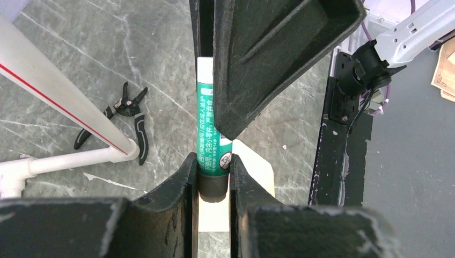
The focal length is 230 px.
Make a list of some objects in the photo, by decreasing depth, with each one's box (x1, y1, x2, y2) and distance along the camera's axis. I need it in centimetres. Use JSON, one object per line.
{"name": "black pruning shears", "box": [74, 82, 149, 166], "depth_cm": 46.4}
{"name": "white pipe frame", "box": [0, 15, 139, 199], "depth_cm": 13.2}

